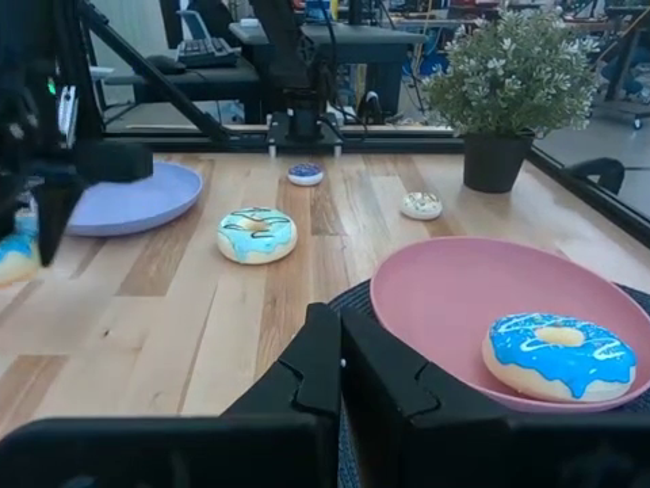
Q1. Do you think point (x=87, y=309) or point (x=91, y=431) is closer to the camera?
A: point (x=87, y=309)
B: point (x=91, y=431)
A1. B

Q2. Do you think point (x=266, y=286) or point (x=531, y=225) is closer to the camera?
A: point (x=266, y=286)
B: point (x=531, y=225)
A2. A

Q3. Do you think point (x=485, y=75) or point (x=607, y=143) is closer to the camera?
A: point (x=607, y=143)
B: point (x=485, y=75)
A3. B

Q4. Tell me the distance from the viewpoint to point (x=618, y=277).
A: 651 millimetres
B: 1488 millimetres
C: 430 millimetres
D: 984 millimetres
A4. C

